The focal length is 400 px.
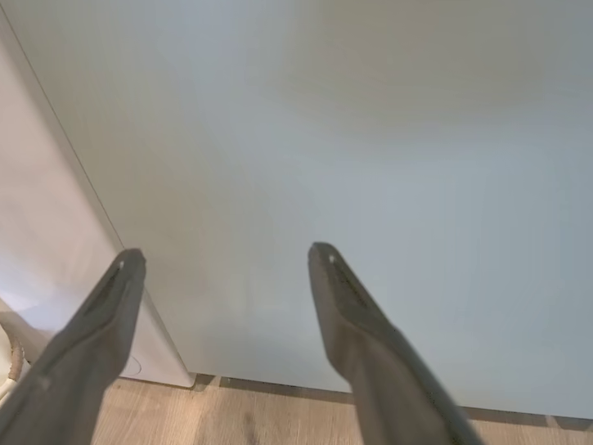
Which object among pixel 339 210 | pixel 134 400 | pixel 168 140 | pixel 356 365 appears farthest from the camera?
pixel 134 400

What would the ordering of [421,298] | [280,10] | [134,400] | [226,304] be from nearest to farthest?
[280,10], [421,298], [226,304], [134,400]

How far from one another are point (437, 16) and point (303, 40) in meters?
0.055

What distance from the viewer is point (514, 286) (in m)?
0.292

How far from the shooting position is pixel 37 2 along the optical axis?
171 mm

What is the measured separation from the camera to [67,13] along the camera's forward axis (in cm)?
17.5

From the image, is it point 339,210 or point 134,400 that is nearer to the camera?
point 339,210

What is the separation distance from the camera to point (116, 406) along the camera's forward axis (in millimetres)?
519

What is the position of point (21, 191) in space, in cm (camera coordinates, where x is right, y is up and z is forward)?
(-20.5, 2.3, 27.0)

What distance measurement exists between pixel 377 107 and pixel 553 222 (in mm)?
127

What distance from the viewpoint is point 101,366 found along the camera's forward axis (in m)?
0.071

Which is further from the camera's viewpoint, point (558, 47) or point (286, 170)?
point (286, 170)

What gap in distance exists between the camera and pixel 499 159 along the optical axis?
8.66 inches

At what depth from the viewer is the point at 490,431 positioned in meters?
0.491

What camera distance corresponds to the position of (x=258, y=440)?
48.3cm

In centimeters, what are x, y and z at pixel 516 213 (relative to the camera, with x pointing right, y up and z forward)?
(12.3, 0.5, 24.5)

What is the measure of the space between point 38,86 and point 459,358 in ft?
1.246

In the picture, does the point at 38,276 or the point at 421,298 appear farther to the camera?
the point at 38,276

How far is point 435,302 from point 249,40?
0.752 feet

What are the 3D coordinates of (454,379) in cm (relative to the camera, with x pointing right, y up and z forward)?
(14.3, -14.5, 39.6)

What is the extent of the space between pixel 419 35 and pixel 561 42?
5.7cm

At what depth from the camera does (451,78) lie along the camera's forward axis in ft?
0.623

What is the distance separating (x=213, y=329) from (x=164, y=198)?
0.169 metres
